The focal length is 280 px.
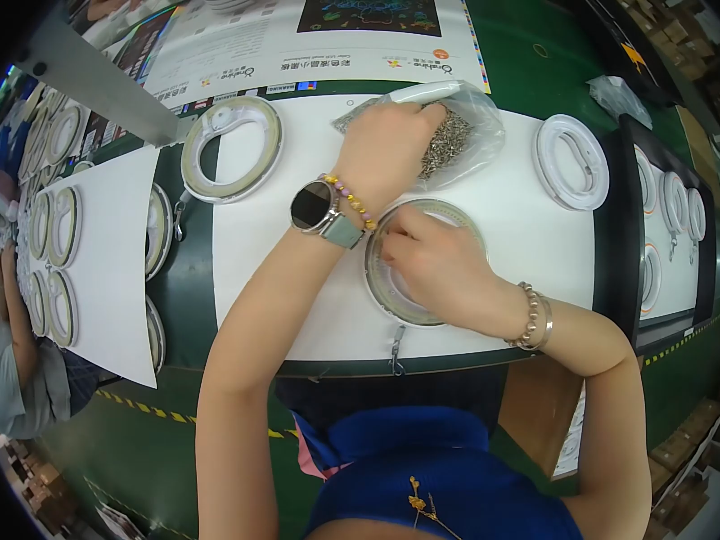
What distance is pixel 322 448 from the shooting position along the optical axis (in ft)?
1.195

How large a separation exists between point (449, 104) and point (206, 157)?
0.962 ft

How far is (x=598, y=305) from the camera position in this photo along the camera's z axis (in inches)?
11.18

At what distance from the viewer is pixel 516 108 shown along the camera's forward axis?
36.2 centimetres

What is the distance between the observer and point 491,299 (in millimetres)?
191

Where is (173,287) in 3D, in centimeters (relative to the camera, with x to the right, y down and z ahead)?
(-23.3, 2.0, 28.7)

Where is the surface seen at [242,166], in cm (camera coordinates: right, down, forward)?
(-13.8, -12.0, 28.4)

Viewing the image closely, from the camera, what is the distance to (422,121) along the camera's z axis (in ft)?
0.613

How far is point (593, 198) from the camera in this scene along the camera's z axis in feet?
0.876

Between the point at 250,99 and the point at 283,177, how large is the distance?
0.363 feet

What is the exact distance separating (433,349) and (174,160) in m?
0.396

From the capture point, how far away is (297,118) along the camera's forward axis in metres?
0.281

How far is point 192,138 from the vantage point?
0.259 metres

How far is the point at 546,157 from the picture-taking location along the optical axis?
264 mm

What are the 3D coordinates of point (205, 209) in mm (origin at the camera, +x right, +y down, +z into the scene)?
(-182, -71, 282)
